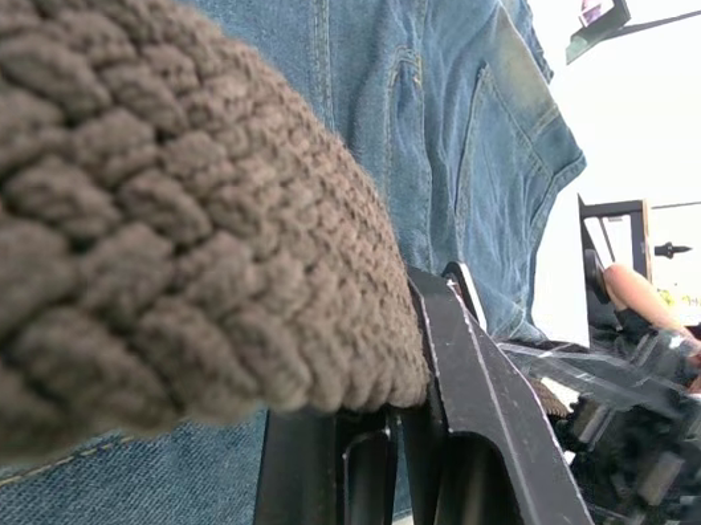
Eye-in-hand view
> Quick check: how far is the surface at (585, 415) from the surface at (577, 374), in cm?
1.4 centimetres
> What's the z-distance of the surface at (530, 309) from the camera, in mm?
416 millimetres
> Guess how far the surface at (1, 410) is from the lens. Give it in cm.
3.7 centimetres
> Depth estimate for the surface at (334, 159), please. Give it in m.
0.064 metres
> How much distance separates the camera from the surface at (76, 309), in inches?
1.6 inches
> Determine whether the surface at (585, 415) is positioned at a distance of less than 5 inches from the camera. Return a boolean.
false
